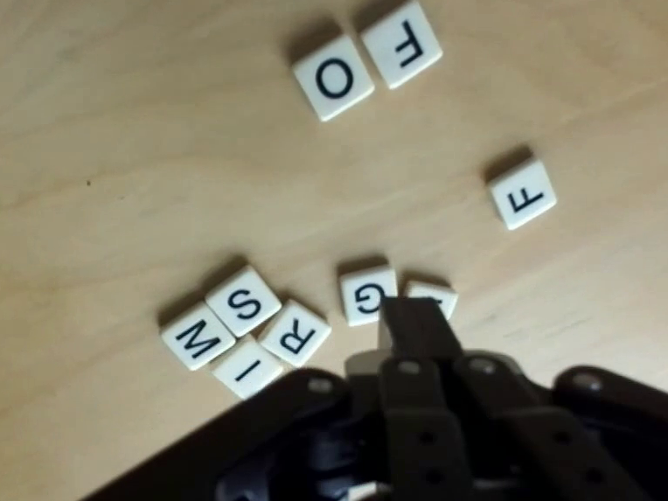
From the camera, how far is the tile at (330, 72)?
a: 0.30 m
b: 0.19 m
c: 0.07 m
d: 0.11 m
b
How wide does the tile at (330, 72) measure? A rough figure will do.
0.02 m.
